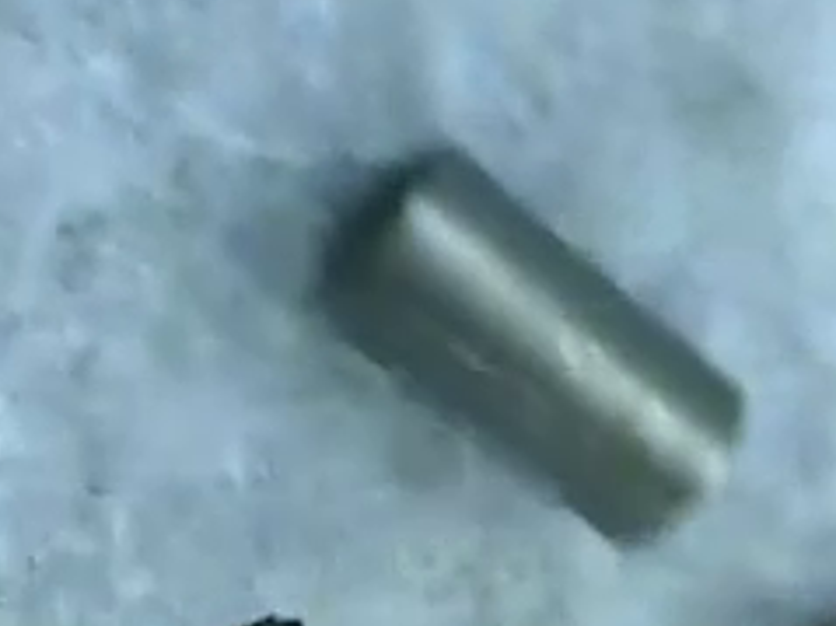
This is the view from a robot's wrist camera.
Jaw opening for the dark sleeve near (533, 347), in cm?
1.7
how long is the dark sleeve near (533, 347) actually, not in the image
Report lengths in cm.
4.0
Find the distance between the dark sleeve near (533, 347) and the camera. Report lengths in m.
0.127
